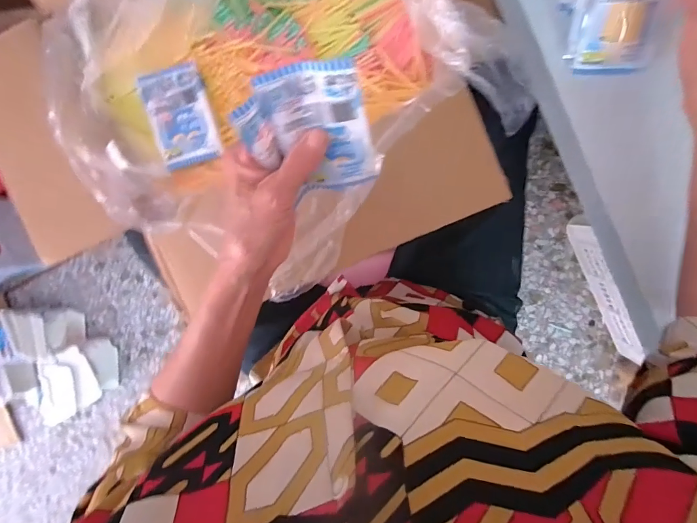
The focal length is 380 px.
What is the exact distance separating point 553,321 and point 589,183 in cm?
79.4

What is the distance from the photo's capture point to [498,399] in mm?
246

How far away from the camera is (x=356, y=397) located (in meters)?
0.259

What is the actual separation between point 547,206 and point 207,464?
103.9cm

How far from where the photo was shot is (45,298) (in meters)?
1.200

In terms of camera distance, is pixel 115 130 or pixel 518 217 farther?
pixel 518 217

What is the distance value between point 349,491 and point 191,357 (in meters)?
0.179

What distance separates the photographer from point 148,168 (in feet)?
1.421

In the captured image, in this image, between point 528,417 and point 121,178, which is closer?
point 528,417

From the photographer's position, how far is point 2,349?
3.735 feet

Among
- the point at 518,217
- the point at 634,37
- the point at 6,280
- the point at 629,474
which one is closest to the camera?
the point at 629,474

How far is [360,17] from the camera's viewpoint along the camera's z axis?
1.479ft

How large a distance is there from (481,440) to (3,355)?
145.9 centimetres

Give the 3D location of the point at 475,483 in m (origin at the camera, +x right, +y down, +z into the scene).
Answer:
(0.070, 0.122, 0.208)

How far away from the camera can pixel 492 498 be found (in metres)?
0.202

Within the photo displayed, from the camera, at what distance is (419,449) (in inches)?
8.75

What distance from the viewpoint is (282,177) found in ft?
0.862

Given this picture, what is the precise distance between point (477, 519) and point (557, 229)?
3.275 ft

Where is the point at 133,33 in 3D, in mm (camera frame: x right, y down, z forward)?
(-202, -215, 356)

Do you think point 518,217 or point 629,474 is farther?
point 518,217

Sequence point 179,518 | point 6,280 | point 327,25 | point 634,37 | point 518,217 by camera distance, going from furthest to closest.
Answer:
point 6,280
point 518,217
point 327,25
point 634,37
point 179,518

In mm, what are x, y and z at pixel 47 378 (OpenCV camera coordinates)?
(-898, 349, 1128)

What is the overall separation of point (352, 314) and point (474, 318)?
0.146m
